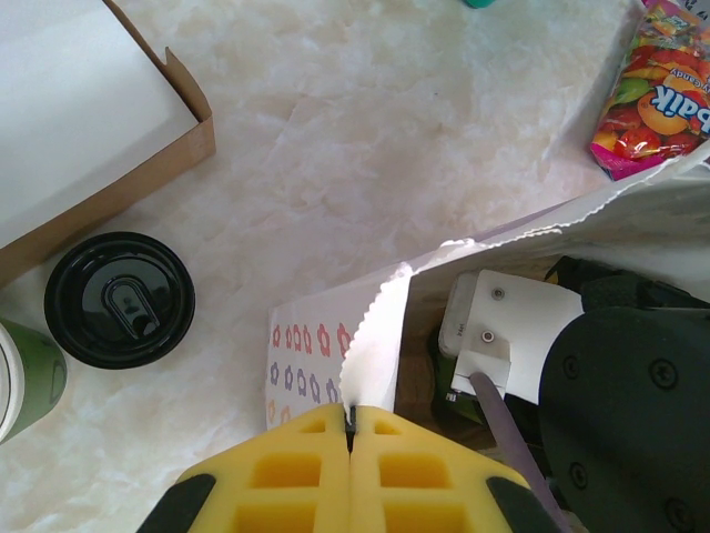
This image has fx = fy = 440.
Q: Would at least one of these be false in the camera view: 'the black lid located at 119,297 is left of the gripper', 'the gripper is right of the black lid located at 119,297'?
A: No
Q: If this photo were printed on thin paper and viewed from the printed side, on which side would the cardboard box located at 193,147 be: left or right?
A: Left
